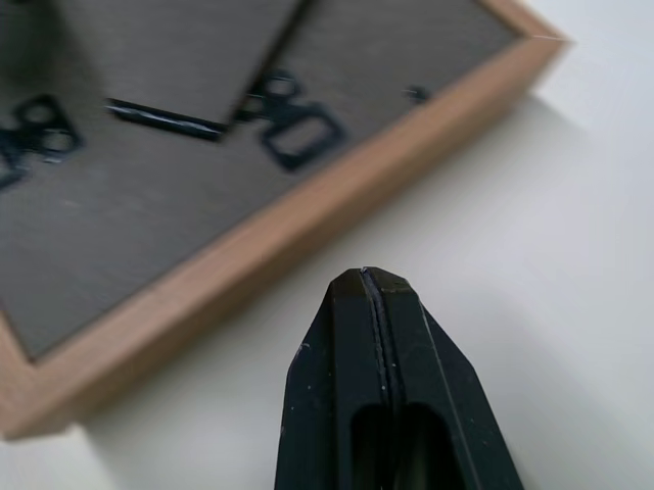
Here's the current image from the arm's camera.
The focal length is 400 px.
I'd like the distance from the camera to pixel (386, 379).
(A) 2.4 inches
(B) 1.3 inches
A
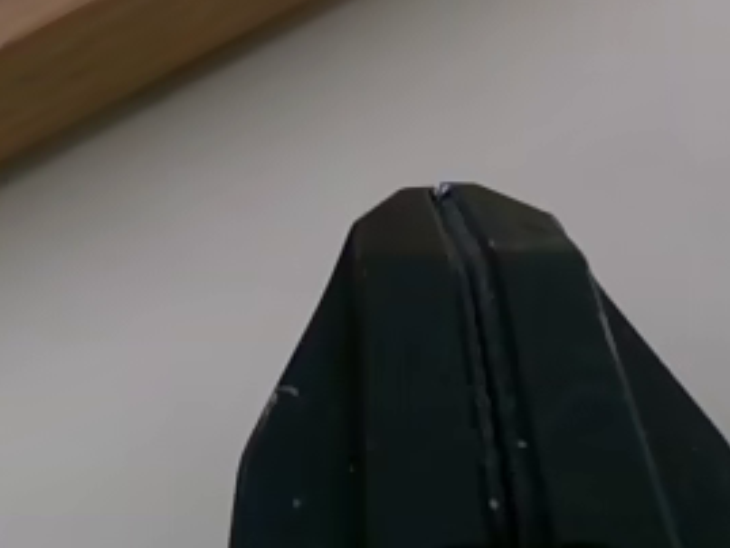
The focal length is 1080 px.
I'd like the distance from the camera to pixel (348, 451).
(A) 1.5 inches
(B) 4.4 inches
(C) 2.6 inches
C
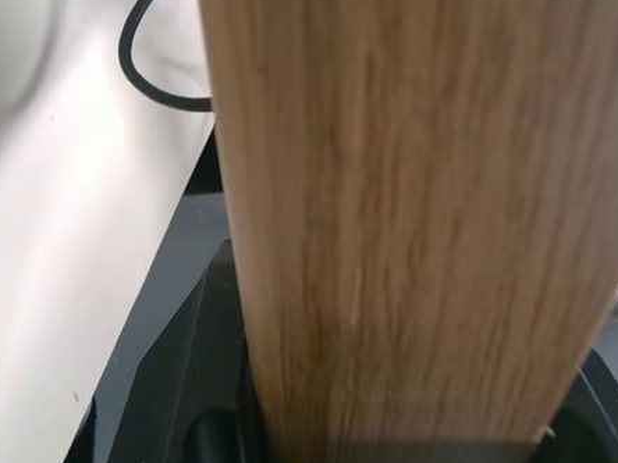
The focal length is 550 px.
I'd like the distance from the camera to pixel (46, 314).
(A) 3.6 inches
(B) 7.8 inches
B
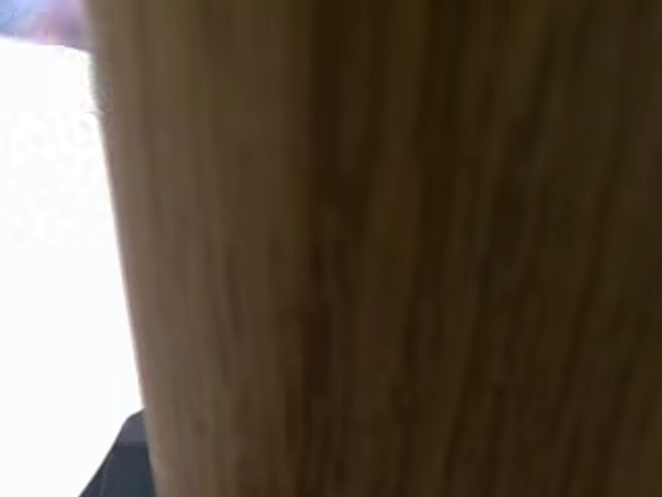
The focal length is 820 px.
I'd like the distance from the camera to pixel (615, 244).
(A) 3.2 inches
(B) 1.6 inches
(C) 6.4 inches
B
